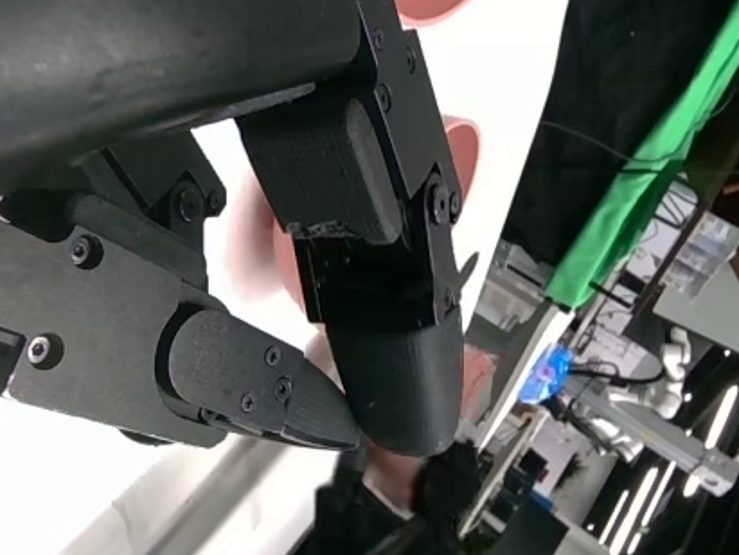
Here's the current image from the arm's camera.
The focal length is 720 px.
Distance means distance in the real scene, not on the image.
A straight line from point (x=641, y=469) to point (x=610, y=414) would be 2.5 metres long.
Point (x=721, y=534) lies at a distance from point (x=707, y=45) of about 5.0 metres.
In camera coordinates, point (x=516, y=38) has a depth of 0.5 metres.
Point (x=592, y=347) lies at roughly 3.2 metres from the camera.
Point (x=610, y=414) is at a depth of 2.9 metres.
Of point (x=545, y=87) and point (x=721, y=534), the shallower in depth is point (x=545, y=87).
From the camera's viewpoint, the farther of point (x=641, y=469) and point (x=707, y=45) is point (x=641, y=469).
